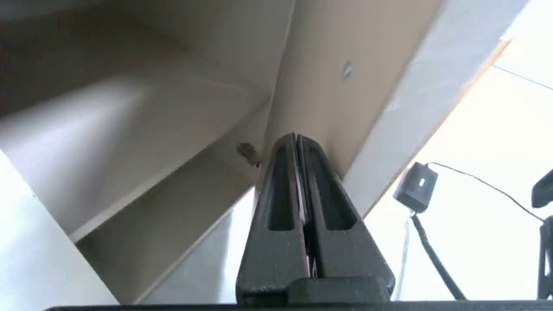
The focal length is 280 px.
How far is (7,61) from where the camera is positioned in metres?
0.450

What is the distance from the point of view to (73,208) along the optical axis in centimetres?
33.3

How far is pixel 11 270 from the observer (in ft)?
0.790

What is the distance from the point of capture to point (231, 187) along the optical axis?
28.80 inches

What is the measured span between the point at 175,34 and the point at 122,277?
50.2cm

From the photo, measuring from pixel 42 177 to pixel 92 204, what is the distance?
0.240ft

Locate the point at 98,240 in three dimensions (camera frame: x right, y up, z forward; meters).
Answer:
(-0.366, -0.170, 0.572)

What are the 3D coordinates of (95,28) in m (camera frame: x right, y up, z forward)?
(-0.367, 0.264, 0.562)

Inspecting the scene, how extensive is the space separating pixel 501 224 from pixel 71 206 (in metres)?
1.294

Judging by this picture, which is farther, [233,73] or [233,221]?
[233,221]

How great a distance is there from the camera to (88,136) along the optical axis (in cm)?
40.0

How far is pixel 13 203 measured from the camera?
0.209 m

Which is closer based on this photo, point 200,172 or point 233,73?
point 233,73

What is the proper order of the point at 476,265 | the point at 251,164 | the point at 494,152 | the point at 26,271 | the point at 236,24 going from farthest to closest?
the point at 494,152 > the point at 476,265 > the point at 251,164 > the point at 236,24 > the point at 26,271

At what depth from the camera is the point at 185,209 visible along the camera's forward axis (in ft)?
2.181

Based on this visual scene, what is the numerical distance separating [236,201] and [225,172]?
0.089m

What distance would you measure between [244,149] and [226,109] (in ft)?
0.553

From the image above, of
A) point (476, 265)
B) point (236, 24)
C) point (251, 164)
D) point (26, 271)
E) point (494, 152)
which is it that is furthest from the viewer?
point (494, 152)

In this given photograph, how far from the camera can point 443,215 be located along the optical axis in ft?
3.225

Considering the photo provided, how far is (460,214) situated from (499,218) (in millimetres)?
177

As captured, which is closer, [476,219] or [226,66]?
[226,66]

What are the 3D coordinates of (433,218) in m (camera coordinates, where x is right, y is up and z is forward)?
(0.543, -0.208, 0.966)

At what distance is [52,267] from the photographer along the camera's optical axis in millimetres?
283
